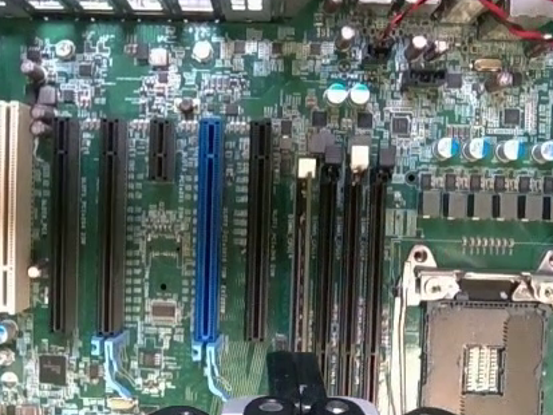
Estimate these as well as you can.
> The motherboard at <170, 240> is how far from the camera? Report lengths in inches.
8.8
> The surface at <51, 118> is how far from the camera? Report lengths in inches.
8.5
> The surface at <467, 72> is how far from the camera? Report lengths in inches.
8.8
> The surface at <164, 28> is how far from the camera? Report lengths in inches.
8.7
